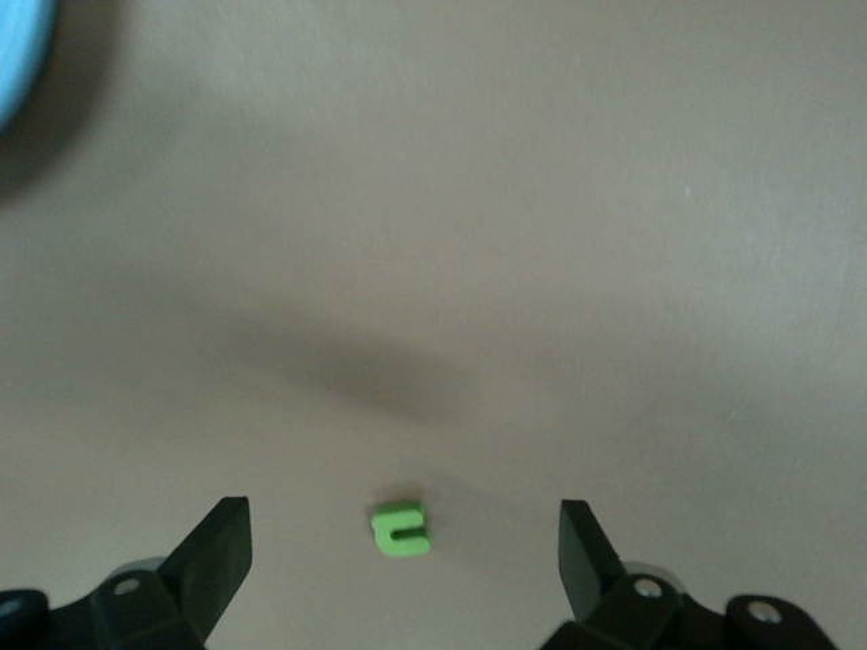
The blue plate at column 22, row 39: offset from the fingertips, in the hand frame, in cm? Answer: 12.5 centimetres left, 15.6 centimetres up, 2.0 centimetres forward.
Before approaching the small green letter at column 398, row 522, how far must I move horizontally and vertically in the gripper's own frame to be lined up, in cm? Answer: 0.7 centimetres left, 3.1 centimetres down.
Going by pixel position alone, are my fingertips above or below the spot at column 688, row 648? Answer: Above.
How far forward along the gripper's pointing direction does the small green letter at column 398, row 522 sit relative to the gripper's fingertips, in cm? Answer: 7.0 centimetres.
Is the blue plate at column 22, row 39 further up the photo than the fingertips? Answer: Yes.
